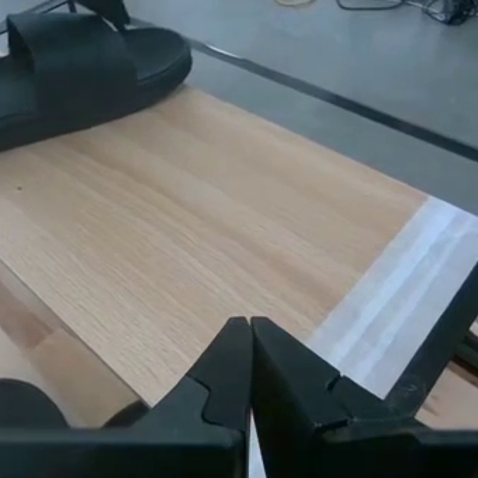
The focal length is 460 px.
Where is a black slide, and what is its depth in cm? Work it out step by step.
Location: (83, 72)
Edge pixels: (7, 29), (37, 140)
Apparent size = sqrt((37 - 7)^2 + (140 - 29)^2) = 115 px
True size: about 8.5 cm
Distance from the camera = focal length * true size / apparent size = 460 * 8.5 / 115 = 34.0 cm
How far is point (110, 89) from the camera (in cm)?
32.6
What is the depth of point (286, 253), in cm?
24.9
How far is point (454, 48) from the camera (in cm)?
223.9
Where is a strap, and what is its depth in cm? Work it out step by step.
Location: (68, 47)
Edge pixels: (22, 64), (127, 50)
Apparent size = sqrt((127 - 22)^2 + (64 - 50)^2) = 106 px
True size: about 7.8 cm
Distance from the camera = focal length * true size / apparent size = 460 * 7.8 / 106 = 33.8 cm
